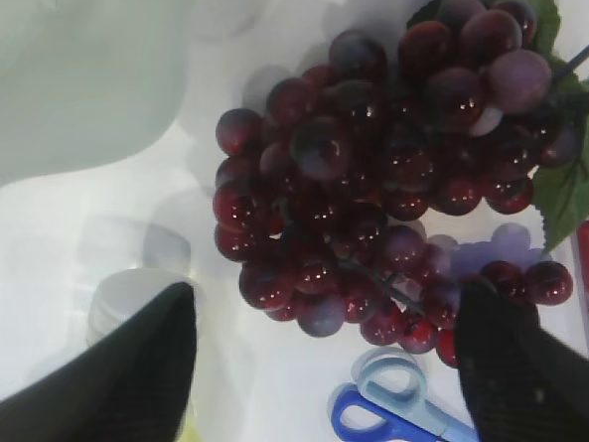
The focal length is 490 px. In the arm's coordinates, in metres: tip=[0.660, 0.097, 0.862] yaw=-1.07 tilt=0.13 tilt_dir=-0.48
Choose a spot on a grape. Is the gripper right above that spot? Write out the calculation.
Grape: pixel (519, 76)
Spot straight below the gripper: (309, 237)
Error right in the image ≈ 0.056 m
Error up in the image ≈ 0.055 m
Image right, in the arm's axes = (cos(yaw), sin(yaw)) = (cos(-1.07), sin(-1.07)) = (0.480, -0.877)
Image up, in the arm's axes = (-sin(yaw), cos(yaw)) = (0.877, 0.480)
Move = error right * image right + error up * image up = 0.056 * (0.480, -0.877) + 0.055 * (0.877, 0.480) = (0.075, -0.023) m
New position = tip + move = (0.660, 0.097) + (0.075, -0.023) = (0.735, 0.074) m
Length of the move = sqrt(0.075^2 + (-0.023)^2) = 0.078 m
Lined up (within 0.02 m)? 0.078 >= 0.02, so no
